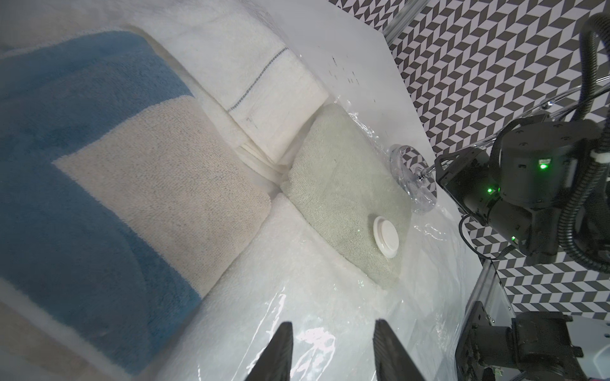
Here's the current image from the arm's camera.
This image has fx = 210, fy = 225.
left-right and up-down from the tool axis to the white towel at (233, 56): 8.8cm left and 11.3cm up
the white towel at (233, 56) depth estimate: 22.2cm
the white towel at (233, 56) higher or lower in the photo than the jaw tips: higher
